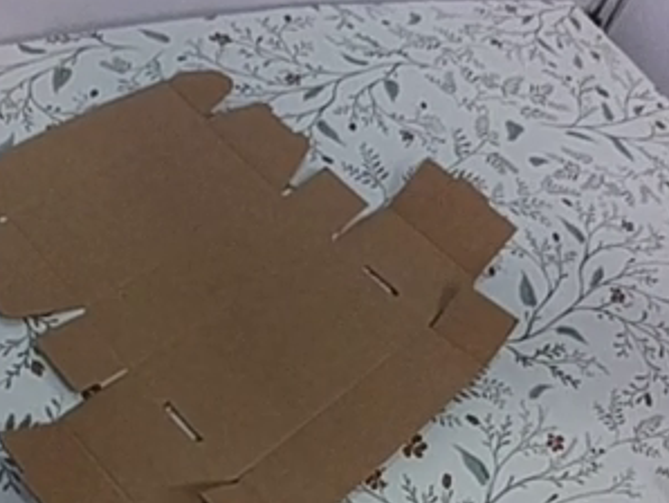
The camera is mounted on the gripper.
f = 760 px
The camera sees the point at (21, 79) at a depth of 55.7 cm.
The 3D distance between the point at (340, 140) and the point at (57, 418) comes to 32.0 cm.
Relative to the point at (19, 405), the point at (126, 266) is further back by 7.8 cm.
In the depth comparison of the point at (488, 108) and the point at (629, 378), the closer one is the point at (629, 378).
